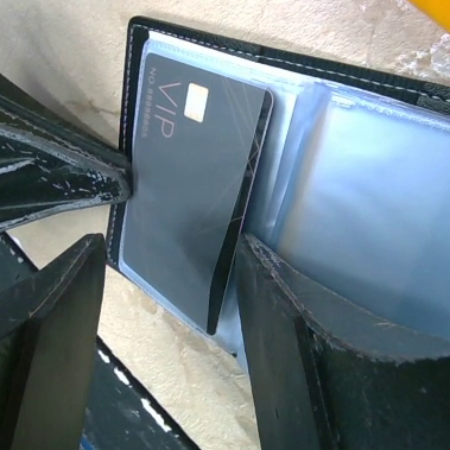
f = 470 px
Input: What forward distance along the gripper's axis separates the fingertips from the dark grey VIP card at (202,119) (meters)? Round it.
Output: 0.03 m or so.
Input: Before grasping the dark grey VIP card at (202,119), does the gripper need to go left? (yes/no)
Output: No.
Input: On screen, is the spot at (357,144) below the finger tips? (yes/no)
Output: No.
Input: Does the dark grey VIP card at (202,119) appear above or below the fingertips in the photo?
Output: In the photo, the dark grey VIP card at (202,119) is above the fingertips.
